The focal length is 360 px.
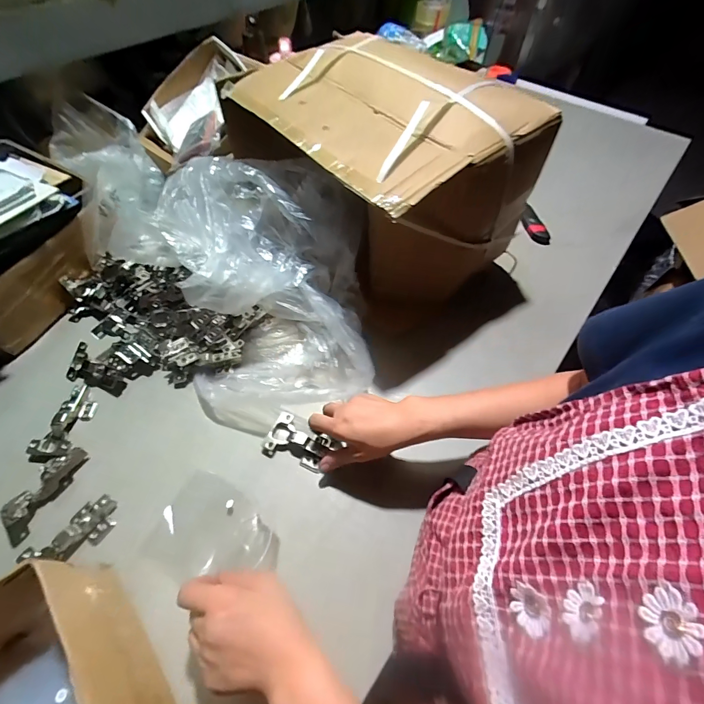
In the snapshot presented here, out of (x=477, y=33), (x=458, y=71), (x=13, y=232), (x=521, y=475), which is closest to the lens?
(x=521, y=475)

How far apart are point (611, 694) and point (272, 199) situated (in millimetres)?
619

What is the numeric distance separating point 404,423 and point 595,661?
269 millimetres

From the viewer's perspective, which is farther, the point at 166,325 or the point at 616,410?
the point at 166,325

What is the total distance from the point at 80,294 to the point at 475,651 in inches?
30.27

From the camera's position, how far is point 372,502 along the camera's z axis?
1.612 feet

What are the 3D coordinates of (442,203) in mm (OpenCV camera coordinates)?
(121, -199, 486)

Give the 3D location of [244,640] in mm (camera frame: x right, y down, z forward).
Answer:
(-92, 247, 310)

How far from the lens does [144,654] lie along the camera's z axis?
0.369 meters

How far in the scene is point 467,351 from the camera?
640 mm

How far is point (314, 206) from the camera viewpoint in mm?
594

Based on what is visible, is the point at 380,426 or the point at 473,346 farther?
the point at 473,346

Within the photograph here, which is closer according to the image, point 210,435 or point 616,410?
point 616,410

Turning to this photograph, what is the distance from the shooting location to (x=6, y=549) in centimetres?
45.2

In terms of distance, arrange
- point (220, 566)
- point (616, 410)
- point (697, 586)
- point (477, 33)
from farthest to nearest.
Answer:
1. point (477, 33)
2. point (220, 566)
3. point (616, 410)
4. point (697, 586)

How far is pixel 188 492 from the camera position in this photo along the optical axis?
1.612ft

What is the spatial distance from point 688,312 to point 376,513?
394 millimetres

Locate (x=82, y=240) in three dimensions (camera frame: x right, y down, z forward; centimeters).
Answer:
(-48.5, -20.1, 65.3)

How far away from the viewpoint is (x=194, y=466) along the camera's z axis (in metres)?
0.513

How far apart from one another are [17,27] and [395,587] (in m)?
1.073

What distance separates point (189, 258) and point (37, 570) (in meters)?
0.408

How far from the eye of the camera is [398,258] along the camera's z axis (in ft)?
2.038

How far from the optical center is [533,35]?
5.827ft
